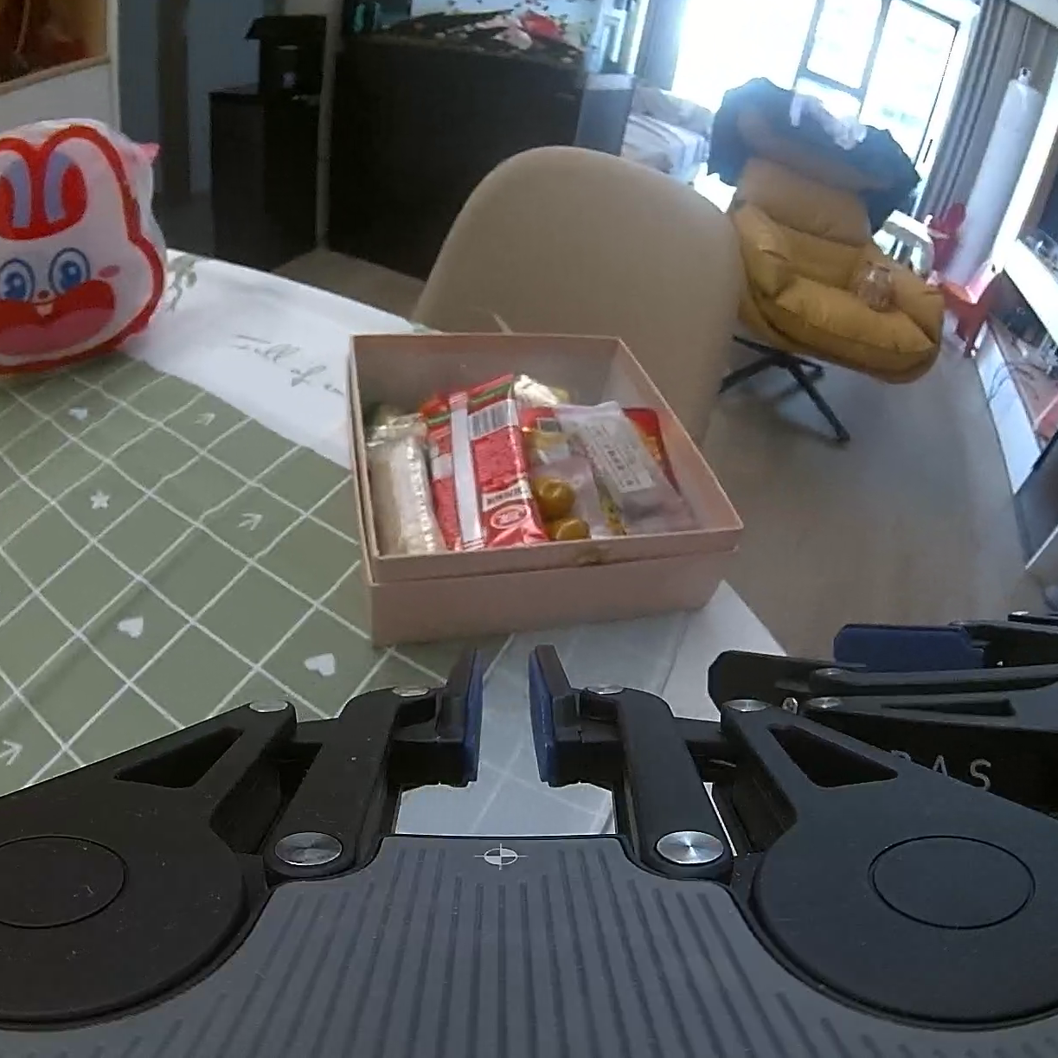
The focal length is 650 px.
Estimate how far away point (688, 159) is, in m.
3.478
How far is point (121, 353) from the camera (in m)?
0.482
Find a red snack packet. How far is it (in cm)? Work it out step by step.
Pixel: (484, 493)
Opposite edges: (431, 478), (527, 458)
Size in pixels = sqrt((527 - 431)^2 + (478 - 458)^2) = 98 px
Physical size ≈ 5.6 cm
Distance = focal length * physical size / size in pixels = 650 * 5.6 / 98 = 37.1 cm
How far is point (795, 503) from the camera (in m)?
1.712
